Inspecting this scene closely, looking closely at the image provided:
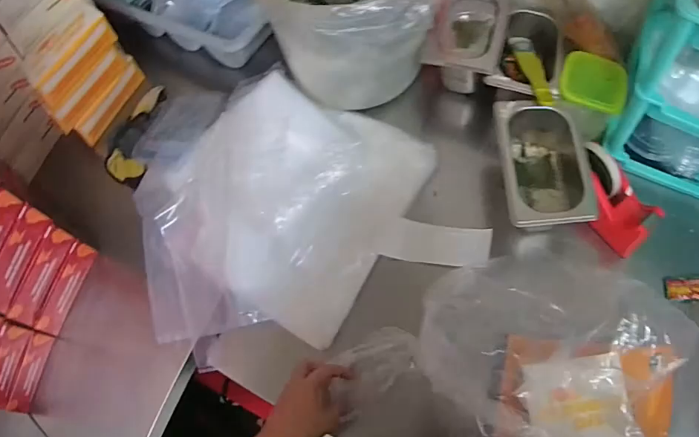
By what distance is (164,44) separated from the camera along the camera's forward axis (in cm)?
95.1

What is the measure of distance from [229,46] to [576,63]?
0.553 m

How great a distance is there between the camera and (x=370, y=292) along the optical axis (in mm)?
594

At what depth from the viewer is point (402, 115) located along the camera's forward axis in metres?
0.741

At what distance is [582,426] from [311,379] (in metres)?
0.294

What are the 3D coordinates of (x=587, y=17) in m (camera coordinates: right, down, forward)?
(0.330, -0.279, 0.535)

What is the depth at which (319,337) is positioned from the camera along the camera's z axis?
1.885 feet

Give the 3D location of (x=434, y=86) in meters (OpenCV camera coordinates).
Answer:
(0.135, -0.214, 0.712)

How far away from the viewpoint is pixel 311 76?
0.630 m

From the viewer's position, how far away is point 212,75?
0.826 metres

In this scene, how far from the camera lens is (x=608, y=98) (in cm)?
53.3

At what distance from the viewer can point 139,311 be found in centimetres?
64.9

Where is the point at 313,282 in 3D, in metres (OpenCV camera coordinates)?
(-0.049, 0.083, 0.595)

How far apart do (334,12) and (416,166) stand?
0.258 m

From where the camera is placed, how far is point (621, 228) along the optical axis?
1.716 ft
